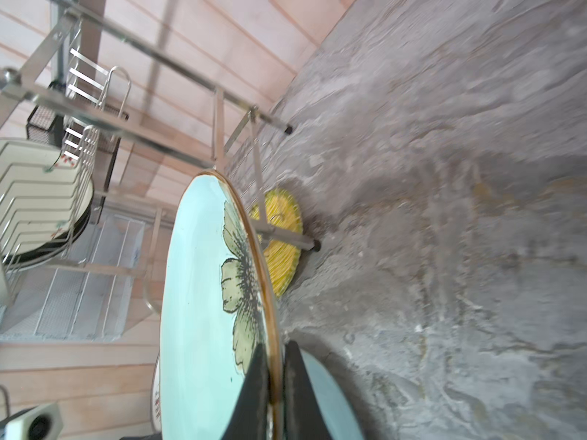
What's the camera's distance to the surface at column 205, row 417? 17.0cm.
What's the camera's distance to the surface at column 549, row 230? 18.1cm.
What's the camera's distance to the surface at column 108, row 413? 64.6cm.
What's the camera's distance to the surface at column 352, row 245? 29.6cm.
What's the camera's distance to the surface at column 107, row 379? 66.6cm.
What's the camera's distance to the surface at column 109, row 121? 21.0cm.
